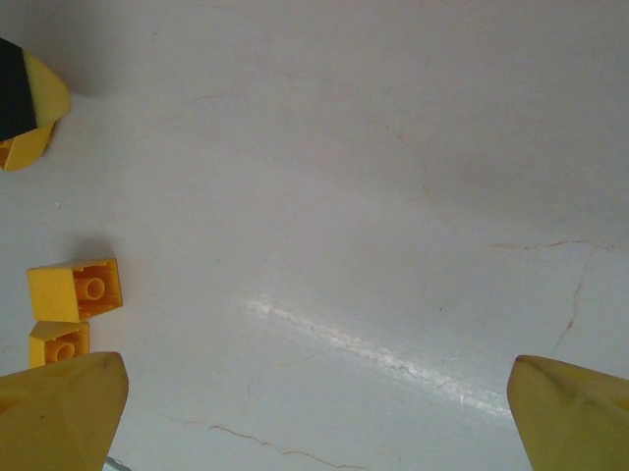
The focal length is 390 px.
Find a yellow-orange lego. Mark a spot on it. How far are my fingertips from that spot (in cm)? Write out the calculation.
Where the fingertips would meet: pixel (318, 373), depth ~ 9.4 cm
Yellow-orange lego: pixel (73, 291), depth ~ 21.6 cm
Ahead = object depth - fingertip depth = 21.6 - 9.4 = 12.2 cm
Right of the fingertips ~ -13.6 cm
Down from the fingertips ~ -0.2 cm
Straight-line distance = sqrt(ahead**2 + right**2 + down**2) = sqrt(12.2**2 + (-13.6)**2 + (-0.2)**2) = 18.3 cm
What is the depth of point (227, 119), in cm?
20.4
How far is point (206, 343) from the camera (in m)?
0.226
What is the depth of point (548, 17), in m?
0.149
